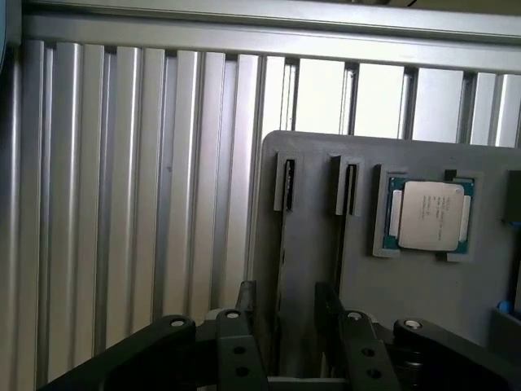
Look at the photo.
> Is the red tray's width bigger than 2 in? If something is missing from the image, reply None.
None
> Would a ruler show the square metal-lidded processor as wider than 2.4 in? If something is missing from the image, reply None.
no
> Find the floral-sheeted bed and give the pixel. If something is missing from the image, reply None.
None
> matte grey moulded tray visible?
yes
